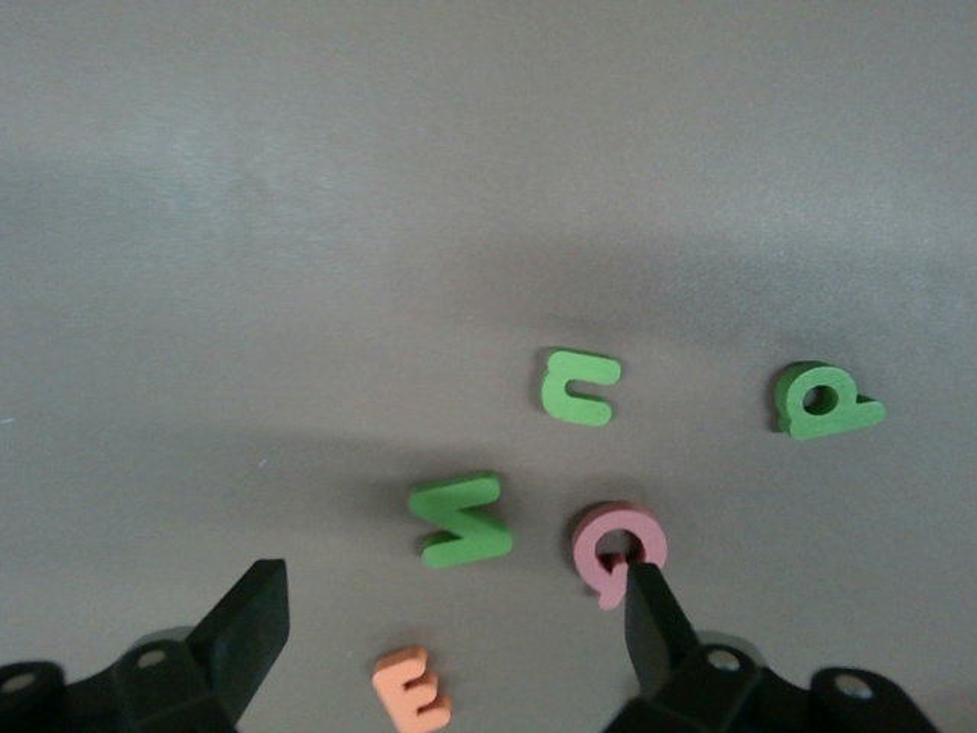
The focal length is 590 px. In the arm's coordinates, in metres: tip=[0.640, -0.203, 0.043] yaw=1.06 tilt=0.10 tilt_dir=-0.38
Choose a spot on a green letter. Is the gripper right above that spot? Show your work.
Green letter: at (463, 523)
Going straight down, the gripper lands at: (462, 530)
Error right in the picture ≈ 0.000 m
Error up in the picture ≈ 0.002 m
Picture right, in the arm's axes = (cos(yaw), sin(yaw)) = (cos(1.06), sin(1.06)) = (0.489, 0.872)
Picture up, in the arm's axes = (-sin(yaw), cos(yaw)) = (-0.872, 0.489)
Move = error right * picture right + error up * picture up = 0.000 * (0.489, 0.872) + 0.002 * (-0.872, 0.489) = (-0.002, 0.001) m
New position = tip + move = (0.640, -0.203) + (-0.002, 0.001) = (0.638, -0.202) m
Distance to move = sqrt((-0.002)^2 + 0.001^2) = 0.002 m
Lined up (within 0.02 m)? 0.002 < 0.02, so yes
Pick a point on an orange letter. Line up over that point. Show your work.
Orange letter: at (412, 687)
Going straight down, the gripper lands at: (462, 530)
Error right in the picture ≈ -0.021 m
Error up in the picture ≈ -0.065 m
Picture right, in the arm's axes = (cos(yaw), sin(yaw)) = (cos(1.06), sin(1.06)) = (0.489, 0.872)
Picture up, in the arm's axes = (-sin(yaw), cos(yaw)) = (-0.872, 0.489)
Move = error right * picture right + error up * picture up = -0.021 * (0.489, 0.872) + (-0.065) * (-0.872, 0.489) = (0.046, -0.050) m
New position = tip + move = (0.640, -0.203) + (0.046, -0.050) = (0.686, -0.253) m
Distance to move = sqrt(0.046^2 + (-0.050)^2) = 0.068 m
Lined up before the move (within 0.02 m)? 0.068 >= 0.02, so no
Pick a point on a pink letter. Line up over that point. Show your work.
Pink letter: at (619, 547)
Going straight down, the gripper lands at: (462, 530)
Error right in the picture ≈ 0.056 m
Error up in the picture ≈ -0.012 m
Picture right, in the arm's axes = (cos(yaw), sin(yaw)) = (cos(1.06), sin(1.06)) = (0.489, 0.872)
Picture up, in the arm's axes = (-sin(yaw), cos(yaw)) = (-0.872, 0.489)
Move = error right * picture right + error up * picture up = 0.056 * (0.489, 0.872) + (-0.012) * (-0.872, 0.489) = (0.038, 0.043) m
New position = tip + move = (0.640, -0.203) + (0.038, 0.043) = (0.678, -0.160) m
Distance to move = sqrt(0.038^2 + 0.043^2) = 0.057 m
Lined up before the move (within 0.02 m)? 0.057 >= 0.02, so no
